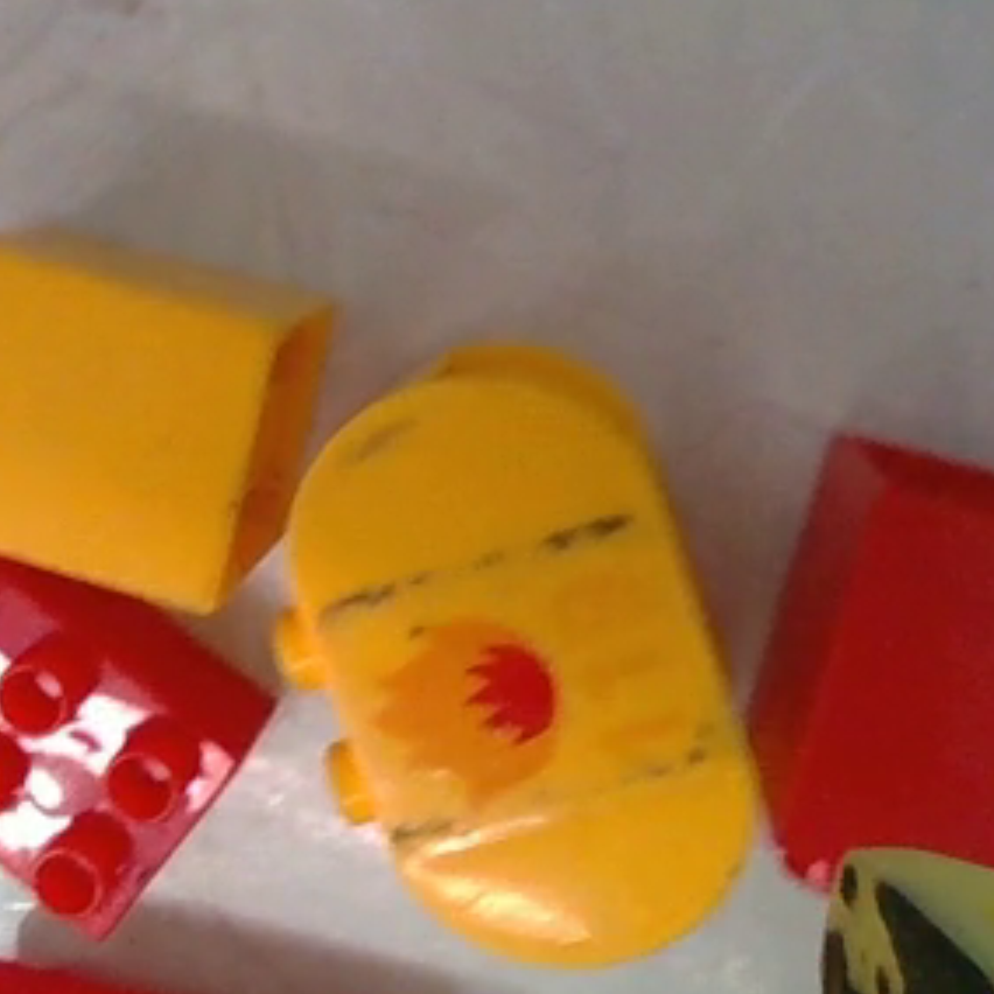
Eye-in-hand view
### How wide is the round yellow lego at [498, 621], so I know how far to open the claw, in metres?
Around 0.038 metres.

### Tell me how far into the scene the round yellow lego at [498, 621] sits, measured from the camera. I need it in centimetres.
Around 13.7 centimetres.

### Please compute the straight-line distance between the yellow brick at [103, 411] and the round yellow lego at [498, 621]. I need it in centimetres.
Around 4.5 centimetres.

